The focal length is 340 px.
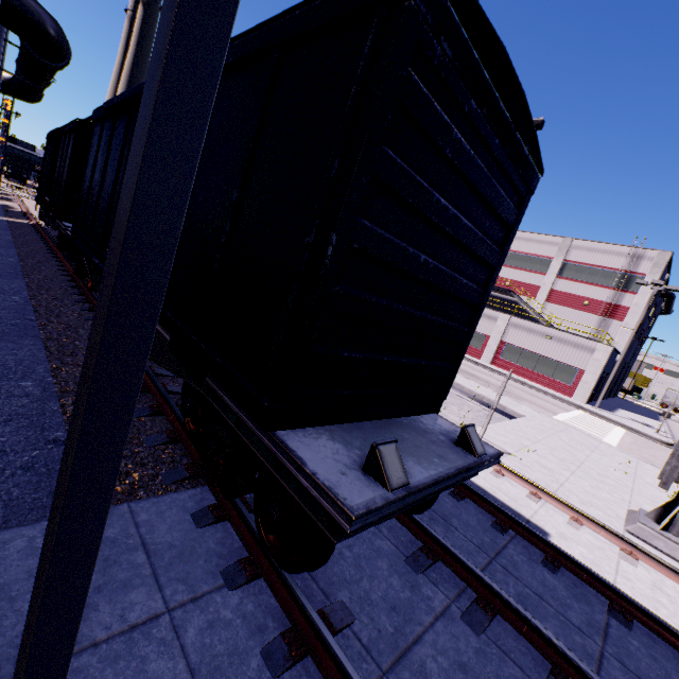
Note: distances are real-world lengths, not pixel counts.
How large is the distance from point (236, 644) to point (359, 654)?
1.01 metres

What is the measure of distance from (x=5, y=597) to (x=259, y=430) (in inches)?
78.4

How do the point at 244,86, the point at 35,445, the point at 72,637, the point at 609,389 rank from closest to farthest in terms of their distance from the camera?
the point at 72,637
the point at 244,86
the point at 35,445
the point at 609,389

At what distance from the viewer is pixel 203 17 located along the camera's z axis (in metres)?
1.11

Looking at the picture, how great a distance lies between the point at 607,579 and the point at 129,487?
6.63m

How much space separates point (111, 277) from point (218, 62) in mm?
845

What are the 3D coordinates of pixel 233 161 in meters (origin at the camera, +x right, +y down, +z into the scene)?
(-1.12, -1.88, 3.60)

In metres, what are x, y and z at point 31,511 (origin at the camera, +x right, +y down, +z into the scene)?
(-2.86, 1.60, 3.15)

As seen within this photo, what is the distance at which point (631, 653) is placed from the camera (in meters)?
3.79

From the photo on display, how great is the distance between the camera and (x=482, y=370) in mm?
27188

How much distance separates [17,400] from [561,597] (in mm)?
7545

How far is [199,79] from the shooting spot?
1.17 meters

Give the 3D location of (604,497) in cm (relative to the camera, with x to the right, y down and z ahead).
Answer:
(642, 382, 823)

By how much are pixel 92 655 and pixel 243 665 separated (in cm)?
99

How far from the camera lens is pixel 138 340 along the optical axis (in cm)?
133

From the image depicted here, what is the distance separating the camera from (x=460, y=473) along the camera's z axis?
327cm

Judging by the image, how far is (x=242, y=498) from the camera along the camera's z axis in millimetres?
3926

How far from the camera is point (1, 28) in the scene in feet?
36.0

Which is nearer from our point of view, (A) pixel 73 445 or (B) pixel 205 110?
(B) pixel 205 110

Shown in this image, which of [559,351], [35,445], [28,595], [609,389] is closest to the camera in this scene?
[28,595]

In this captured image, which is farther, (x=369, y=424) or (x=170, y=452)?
(x=170, y=452)

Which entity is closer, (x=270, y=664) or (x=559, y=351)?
(x=270, y=664)

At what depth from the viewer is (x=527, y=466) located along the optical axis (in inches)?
334
